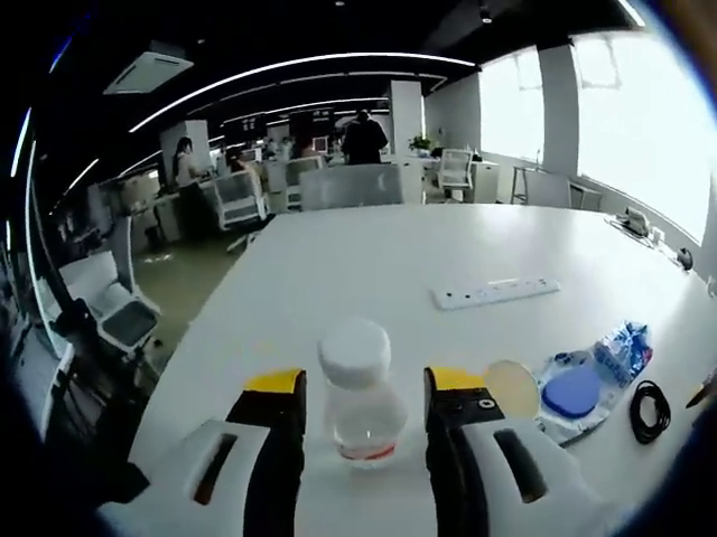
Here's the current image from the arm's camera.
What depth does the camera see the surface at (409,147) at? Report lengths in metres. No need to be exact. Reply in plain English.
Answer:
In camera coordinates, the surface at (409,147) has a depth of 3.3 metres.
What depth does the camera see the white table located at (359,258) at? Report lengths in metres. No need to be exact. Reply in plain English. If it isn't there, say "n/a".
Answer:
The white table located at (359,258) has a depth from the camera of 0.5 metres.
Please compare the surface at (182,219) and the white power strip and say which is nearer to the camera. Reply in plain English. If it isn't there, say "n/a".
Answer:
Of the surface at (182,219) and the white power strip, the shallower in depth is the white power strip.
